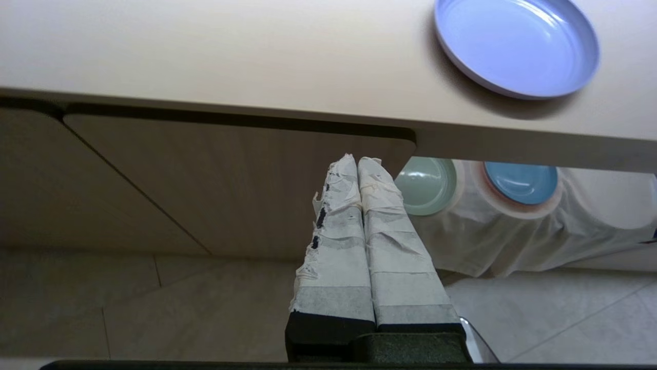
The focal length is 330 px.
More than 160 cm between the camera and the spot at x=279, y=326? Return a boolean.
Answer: False
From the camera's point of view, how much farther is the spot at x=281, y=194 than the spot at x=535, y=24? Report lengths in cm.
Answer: 12.0 cm
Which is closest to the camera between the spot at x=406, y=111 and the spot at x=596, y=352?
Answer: The spot at x=406, y=111
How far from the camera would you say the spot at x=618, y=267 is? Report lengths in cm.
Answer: 122.7 cm
